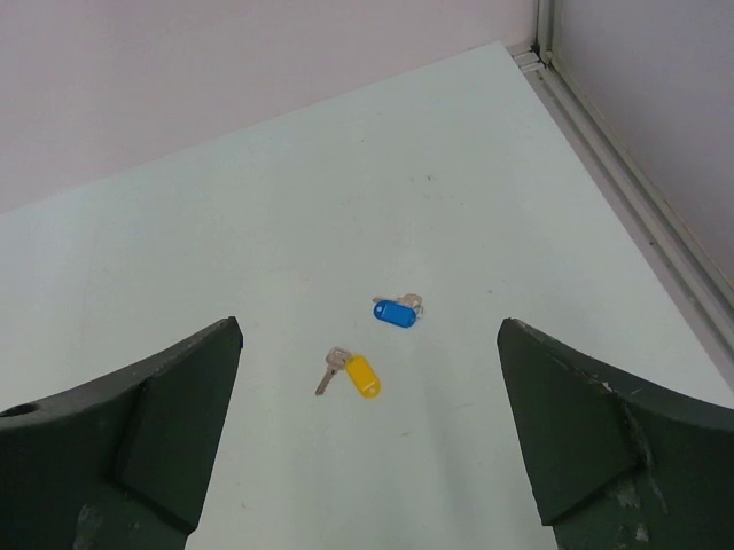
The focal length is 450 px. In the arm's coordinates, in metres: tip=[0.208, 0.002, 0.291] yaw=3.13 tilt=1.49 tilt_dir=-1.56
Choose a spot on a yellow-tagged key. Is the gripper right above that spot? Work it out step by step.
Yellow-tagged key: pixel (360, 375)
Where the gripper would land: (463, 481)
Offset right in the image: about -0.088 m
Offset up in the image: about 0.101 m
Image right, in the arm's axes = (cos(yaw), sin(yaw)) = (cos(3.13), sin(3.13)) = (-1.000, 0.012)
Image up, in the arm's axes = (-sin(yaw), cos(yaw)) = (-0.012, -1.000)
Move = offset right * image right + offset up * image up = -0.088 * (-1.000, 0.012) + 0.101 * (-0.012, -1.000) = (0.087, -0.102) m
Goal = tip + move = (0.208, 0.002) + (0.087, -0.102) = (0.295, -0.100) m
Distance to move = sqrt(0.087^2 + (-0.102)^2) = 0.134 m
Lined up (within 0.02 m)? 0.134 >= 0.02, so no
